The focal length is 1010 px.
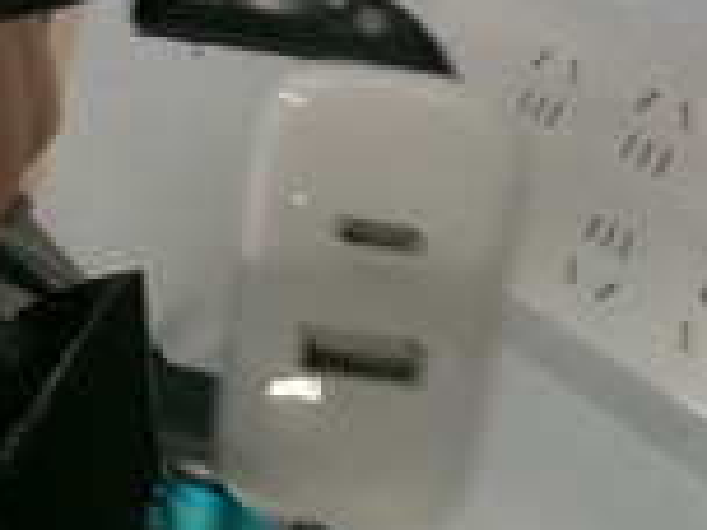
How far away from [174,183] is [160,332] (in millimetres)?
75

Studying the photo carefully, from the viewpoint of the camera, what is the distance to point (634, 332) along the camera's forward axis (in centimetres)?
28.3

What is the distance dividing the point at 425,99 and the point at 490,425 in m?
0.25

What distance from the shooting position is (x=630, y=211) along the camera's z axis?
0.943ft

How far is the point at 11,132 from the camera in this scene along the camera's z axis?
0.20 metres

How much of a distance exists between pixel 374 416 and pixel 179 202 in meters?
0.39

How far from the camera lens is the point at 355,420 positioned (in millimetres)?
130

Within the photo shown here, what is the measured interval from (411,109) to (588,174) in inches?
7.40

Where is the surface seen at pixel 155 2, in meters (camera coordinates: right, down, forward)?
(-0.025, -0.034, 0.130)

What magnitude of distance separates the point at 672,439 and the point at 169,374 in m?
0.20

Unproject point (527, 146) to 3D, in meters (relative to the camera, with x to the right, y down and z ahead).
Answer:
(0.055, -0.037, 0.316)

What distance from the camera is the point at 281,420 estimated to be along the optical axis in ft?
0.43

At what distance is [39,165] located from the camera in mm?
623

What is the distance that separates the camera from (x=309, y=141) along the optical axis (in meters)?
0.12

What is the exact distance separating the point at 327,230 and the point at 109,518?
0.05 meters

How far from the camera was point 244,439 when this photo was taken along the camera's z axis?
0.13 metres

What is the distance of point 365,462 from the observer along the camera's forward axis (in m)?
0.13

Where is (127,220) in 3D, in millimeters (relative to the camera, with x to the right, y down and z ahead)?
(-119, -23, 540)
